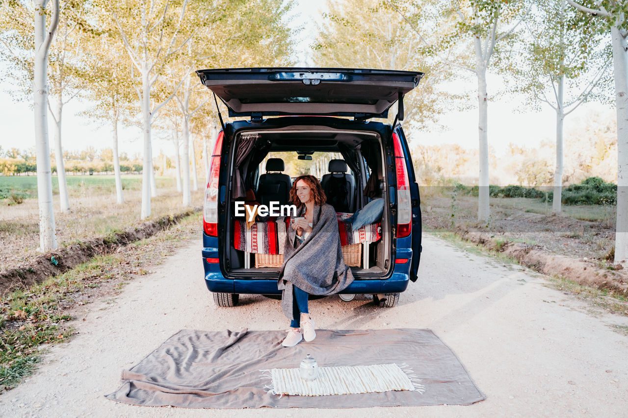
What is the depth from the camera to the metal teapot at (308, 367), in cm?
299.4
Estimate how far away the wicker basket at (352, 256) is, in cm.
447.3
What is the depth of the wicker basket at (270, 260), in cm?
441.8
